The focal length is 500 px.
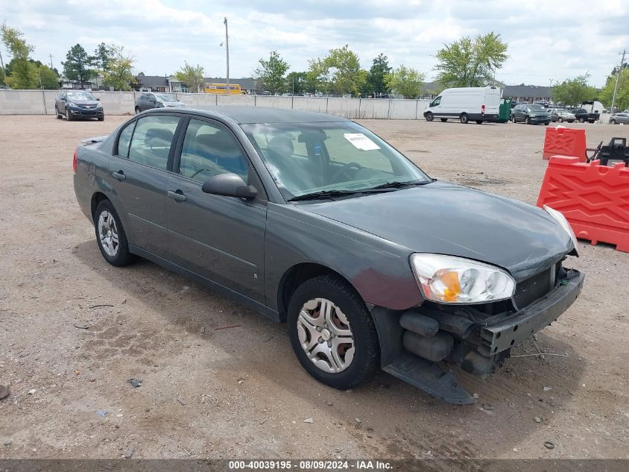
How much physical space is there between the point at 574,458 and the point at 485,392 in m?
0.67

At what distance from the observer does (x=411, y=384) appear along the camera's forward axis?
279 centimetres

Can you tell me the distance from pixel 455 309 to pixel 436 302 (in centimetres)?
17

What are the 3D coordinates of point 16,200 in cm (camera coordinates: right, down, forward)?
(-487, -57, 811)

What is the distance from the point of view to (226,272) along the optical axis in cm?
378

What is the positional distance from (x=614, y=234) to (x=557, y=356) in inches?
133

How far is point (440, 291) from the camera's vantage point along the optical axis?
264cm

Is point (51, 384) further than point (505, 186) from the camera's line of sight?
No

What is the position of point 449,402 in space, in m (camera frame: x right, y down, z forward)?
(0.73, 0.90, 2.69)

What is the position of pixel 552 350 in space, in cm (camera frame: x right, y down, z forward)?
(182, 87, 379)

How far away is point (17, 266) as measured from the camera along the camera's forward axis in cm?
524

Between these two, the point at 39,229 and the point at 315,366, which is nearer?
the point at 315,366

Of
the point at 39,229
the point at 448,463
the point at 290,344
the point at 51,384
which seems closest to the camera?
the point at 448,463

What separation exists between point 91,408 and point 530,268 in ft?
9.01

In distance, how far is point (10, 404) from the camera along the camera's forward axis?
118 inches

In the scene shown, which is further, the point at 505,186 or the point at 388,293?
the point at 505,186

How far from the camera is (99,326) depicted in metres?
4.01

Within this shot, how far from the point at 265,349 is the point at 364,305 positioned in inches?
45.2

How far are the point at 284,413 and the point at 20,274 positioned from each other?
3.54 m

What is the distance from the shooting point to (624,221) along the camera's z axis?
6218 millimetres

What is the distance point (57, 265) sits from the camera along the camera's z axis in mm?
5338

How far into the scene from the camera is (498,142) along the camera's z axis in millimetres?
22428

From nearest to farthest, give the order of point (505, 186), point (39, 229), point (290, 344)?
point (290, 344)
point (39, 229)
point (505, 186)
